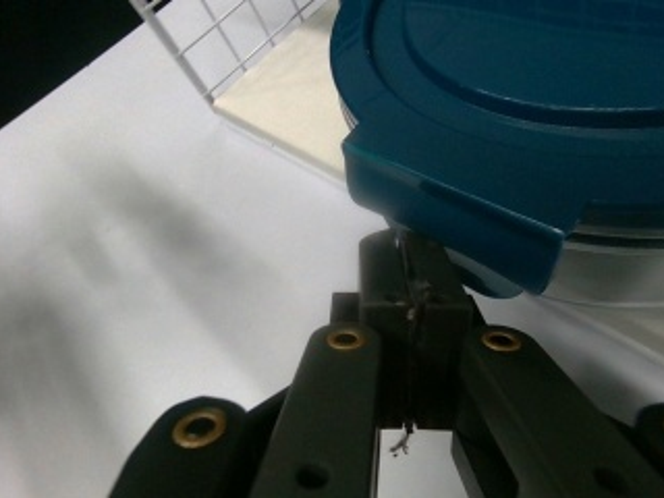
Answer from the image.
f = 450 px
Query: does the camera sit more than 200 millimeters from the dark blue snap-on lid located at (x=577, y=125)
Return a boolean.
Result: False
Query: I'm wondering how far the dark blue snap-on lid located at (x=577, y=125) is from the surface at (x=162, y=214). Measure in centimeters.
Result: 21.5 centimeters
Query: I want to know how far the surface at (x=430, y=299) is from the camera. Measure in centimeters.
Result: 7.5 centimeters
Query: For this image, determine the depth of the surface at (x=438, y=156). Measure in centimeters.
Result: 8.3 centimeters
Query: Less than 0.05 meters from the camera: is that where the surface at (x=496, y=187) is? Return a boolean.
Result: False
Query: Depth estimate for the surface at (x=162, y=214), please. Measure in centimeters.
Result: 24.5 centimeters
